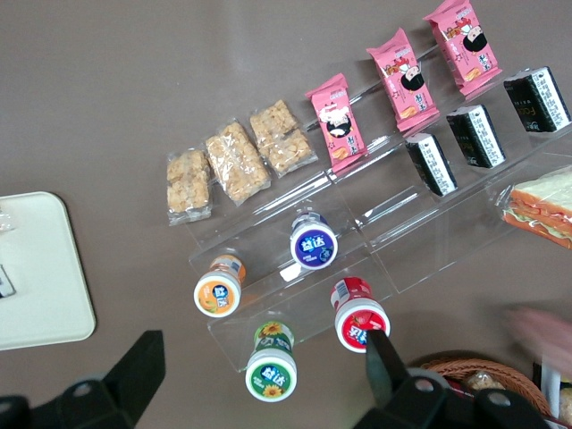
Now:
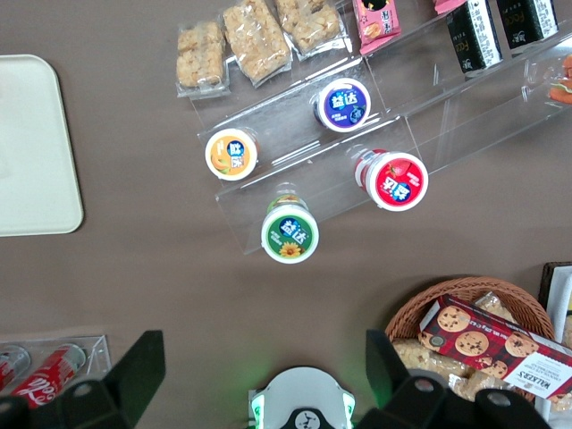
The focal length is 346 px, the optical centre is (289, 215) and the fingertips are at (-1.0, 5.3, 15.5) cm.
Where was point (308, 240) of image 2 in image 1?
[287, 382]
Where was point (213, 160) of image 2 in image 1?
[201, 302]
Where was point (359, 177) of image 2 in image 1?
[334, 305]
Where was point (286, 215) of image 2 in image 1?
[265, 363]
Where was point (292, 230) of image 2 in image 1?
[272, 375]
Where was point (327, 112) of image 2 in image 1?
[298, 254]
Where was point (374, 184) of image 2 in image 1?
[340, 331]
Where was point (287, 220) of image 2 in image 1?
[267, 367]
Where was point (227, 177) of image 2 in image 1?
[215, 315]
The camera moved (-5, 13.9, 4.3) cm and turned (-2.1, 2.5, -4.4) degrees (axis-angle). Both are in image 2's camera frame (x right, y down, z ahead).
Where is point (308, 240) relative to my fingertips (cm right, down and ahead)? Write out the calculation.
Match in image 1: (287, 382)
Lens distortion: small
Corrected for the turn = (287, 382) rotated by (2.1, -2.5, 4.4) degrees = (260, 366)
Parallax in y = 366 - 240 = 126 px
Pixels from centre = 366 - 215 = 151 px
Depth = (focal length * move down - pixels from centre * move ahead) / parallax = (346 * 13.9 - 151 * 4.3) / 126 = (4809.4 - 649.3) / 126 = 4160.1 / 126 = 33.0 cm
Right of the camera = (x - centre x) * depth / focal length = (308 - 289) * 33.0 / 346 = 1.8 cm
Down from the camera = (y - centre y) * depth / focal length = (240 - 215) * 33.0 / 346 = 2.4 cm
From the fingertips = (right, down, depth) - fingertips = (1.8, 2.4, 33.0) - (-1.0, 5.3, 15.5) = (2.8, -2.9, 17.5) cm
Between the fingers? no
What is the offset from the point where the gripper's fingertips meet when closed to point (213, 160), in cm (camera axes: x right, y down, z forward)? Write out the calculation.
Match in image 1: (201, 302)
Lens distortion: small
Corrected for the turn = (201, 302) rotated by (2.1, -2.5, 4.4) degrees = (180, 282)
Parallax in y = 282 - 160 = 122 px
Pixels from centre = 282 - 215 = 67 px
Depth = (focal length * move down - pixels from centre * move ahead) / parallax = (346 * 13.9 - 67 * 4.3) / 122 = (4809.4 - 288.1) / 122 = 4521.3 / 122 = 37.1 cm
Right of the camera = (x - centre x) * depth / focal length = (213 - 289) * 37.1 / 346 = -8.1 cm
Down from the camera = (y - centre y) * depth / focal length = (160 - 215) * 37.1 / 346 = -5.9 cm
From the fingertips = (right, down, depth) - fingertips = (-8.1, -5.9, 37.1) - (-1.0, 5.3, 15.5) = (-7.1, -11.2, 21.6) cm
Between the fingers? no
